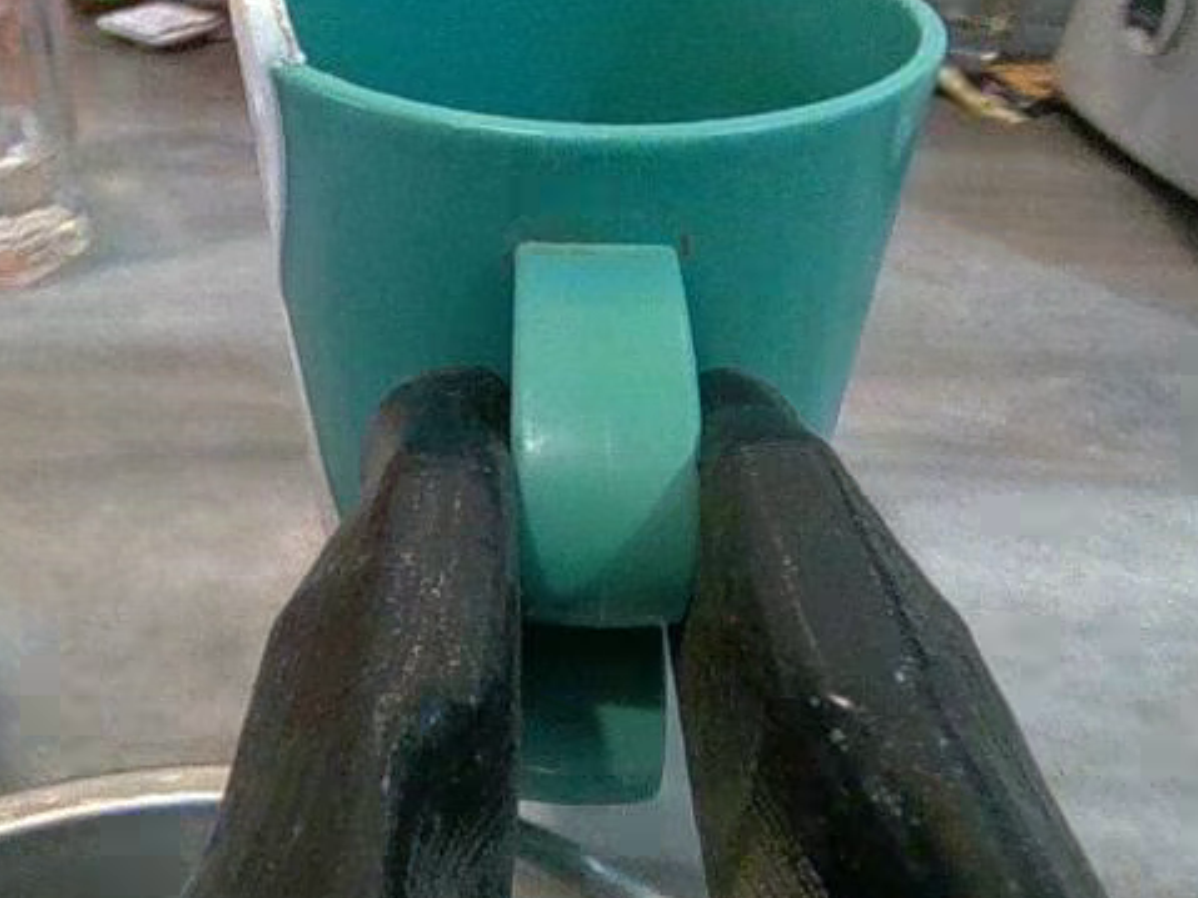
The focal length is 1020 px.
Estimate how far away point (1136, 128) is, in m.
0.385
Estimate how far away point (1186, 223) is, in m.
0.362
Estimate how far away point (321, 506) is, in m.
0.204
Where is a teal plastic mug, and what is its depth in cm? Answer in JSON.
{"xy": [591, 163], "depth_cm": 9.1}
